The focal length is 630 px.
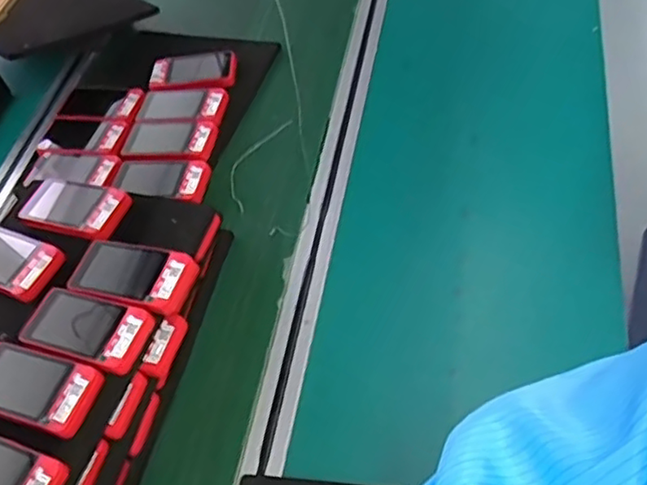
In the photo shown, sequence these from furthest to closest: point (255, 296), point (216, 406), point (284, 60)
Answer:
point (284, 60) > point (255, 296) > point (216, 406)

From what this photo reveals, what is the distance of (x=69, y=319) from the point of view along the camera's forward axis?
78.9 centimetres

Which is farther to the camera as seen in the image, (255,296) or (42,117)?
(42,117)

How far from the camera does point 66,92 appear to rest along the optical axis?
889 mm

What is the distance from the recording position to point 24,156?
85.0 centimetres

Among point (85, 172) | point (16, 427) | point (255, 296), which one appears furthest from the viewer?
point (85, 172)

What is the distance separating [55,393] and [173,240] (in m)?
0.185

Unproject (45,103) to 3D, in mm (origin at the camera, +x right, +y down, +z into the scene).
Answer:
(-395, -198, 894)

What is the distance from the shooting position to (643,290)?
4.044ft

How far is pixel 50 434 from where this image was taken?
1.744 ft

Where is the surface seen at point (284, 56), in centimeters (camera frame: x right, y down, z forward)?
(-5.6, -26.4, 89.2)

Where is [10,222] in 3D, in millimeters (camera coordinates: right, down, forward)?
(-337, -21, 677)

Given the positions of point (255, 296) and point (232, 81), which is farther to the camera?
point (232, 81)

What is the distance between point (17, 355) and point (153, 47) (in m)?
0.562

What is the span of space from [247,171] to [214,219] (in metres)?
0.113

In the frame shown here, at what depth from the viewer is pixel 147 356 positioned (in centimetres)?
58.5

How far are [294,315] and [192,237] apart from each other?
0.436 ft

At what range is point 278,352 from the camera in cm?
63.4

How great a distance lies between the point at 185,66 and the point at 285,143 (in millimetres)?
212

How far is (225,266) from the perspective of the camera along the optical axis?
2.308ft

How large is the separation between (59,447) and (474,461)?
37.9 centimetres

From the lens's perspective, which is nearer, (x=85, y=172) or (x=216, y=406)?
(x=216, y=406)

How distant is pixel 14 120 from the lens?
906 millimetres
